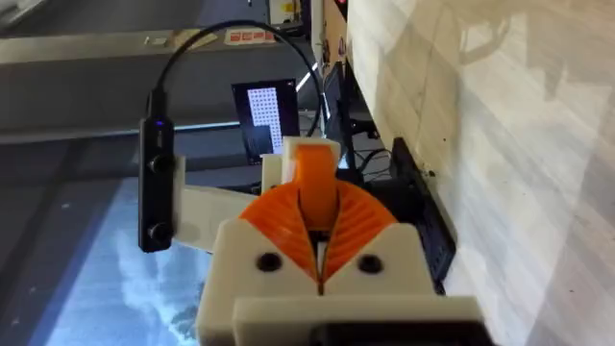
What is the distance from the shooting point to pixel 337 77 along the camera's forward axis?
2.755 ft

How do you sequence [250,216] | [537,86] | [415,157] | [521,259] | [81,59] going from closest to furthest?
[250,216] < [537,86] < [521,259] < [415,157] < [81,59]

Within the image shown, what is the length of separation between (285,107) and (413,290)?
1.962 meters

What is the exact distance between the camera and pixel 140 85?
10.391 ft

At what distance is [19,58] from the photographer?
3.146 m

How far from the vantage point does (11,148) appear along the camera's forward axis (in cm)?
327.2

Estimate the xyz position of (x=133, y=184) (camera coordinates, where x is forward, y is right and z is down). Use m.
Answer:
(2.949, -1.497, 0.136)

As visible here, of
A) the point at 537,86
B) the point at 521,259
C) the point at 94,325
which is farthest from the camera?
the point at 94,325

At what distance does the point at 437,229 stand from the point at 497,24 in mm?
215

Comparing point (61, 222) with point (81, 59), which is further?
point (81, 59)

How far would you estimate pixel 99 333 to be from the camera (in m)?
2.148

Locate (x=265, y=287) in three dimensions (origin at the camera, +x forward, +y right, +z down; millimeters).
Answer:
(121, -16, 41)

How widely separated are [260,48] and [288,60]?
261 millimetres

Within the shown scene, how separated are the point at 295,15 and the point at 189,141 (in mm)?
2519

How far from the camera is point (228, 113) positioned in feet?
10.877

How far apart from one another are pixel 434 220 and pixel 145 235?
301mm

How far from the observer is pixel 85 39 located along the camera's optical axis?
3356 millimetres

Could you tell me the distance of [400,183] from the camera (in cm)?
46.1

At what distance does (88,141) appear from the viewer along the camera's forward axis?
10.836ft

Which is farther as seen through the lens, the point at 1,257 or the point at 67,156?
the point at 67,156

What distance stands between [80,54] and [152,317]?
243.6 cm

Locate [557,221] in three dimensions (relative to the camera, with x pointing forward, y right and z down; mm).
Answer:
(225, 158, 34)

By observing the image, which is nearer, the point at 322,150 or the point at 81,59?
the point at 322,150
